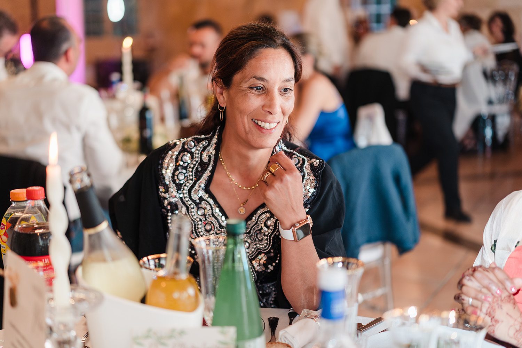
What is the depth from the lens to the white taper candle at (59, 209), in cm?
74.7
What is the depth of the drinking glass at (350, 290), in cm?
80.5
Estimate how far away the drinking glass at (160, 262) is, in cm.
90.7
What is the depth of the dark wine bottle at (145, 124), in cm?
301.4
